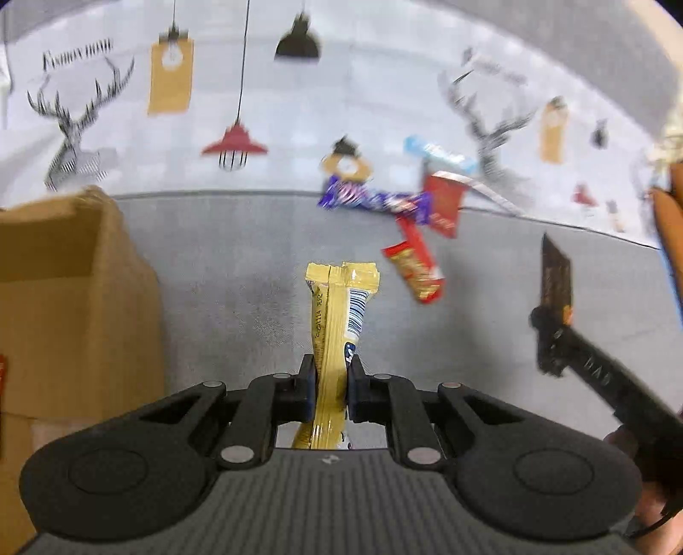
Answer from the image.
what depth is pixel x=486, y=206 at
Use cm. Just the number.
39.3
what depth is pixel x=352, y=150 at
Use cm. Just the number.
37.6
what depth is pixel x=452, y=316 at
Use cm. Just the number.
31.4
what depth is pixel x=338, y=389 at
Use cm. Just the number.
12.6
